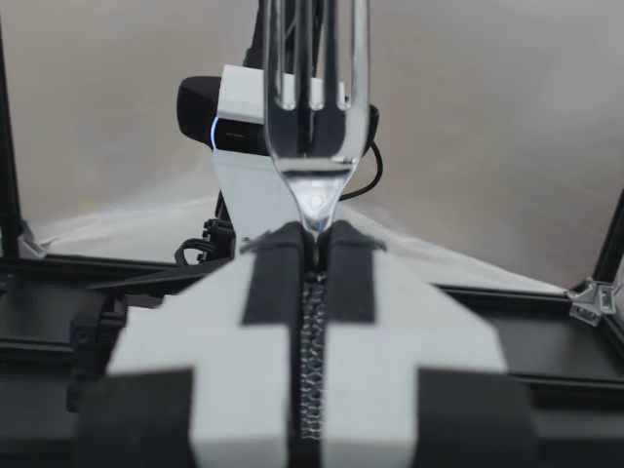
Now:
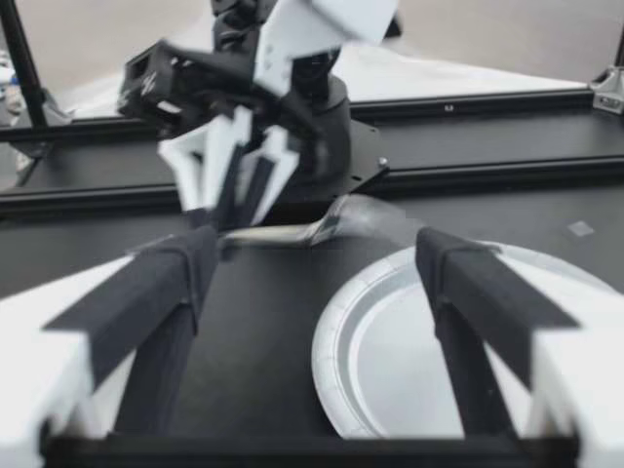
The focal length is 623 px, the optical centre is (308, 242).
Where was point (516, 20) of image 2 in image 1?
[500, 217]
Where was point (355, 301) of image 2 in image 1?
out of view
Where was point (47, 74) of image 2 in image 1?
[29, 205]
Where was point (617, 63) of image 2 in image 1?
[595, 277]
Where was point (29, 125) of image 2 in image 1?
[1, 255]
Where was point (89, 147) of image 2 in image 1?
[57, 286]
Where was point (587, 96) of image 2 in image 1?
[564, 303]
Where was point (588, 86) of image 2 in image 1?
[565, 293]
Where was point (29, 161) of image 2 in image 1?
out of view
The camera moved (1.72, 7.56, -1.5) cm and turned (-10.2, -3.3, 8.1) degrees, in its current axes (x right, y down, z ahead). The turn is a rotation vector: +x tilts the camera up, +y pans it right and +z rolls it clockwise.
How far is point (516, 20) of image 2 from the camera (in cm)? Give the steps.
Match in image 1: (500, 217)
Lens distortion: small
With the camera's turn undone = (500, 217) rotated by (10.2, 3.3, -8.1) degrees = (532, 72)
Parallax in y = 72 − 20 = 52 px
Pixels from centre = 72 − 242 = -170 px
Depth = (focal length × move down − pixels from centre × move ahead) / parallax = (623 × 7.56 − (-170) × (-1.5)) / 52 = (4709.88 − 255) / 52 = 4454.88 / 52 = 85.7 cm
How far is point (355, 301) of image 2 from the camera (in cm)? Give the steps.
Match in image 1: out of view, so can't triangulate
Estimated depth ≈ 50.5 cm
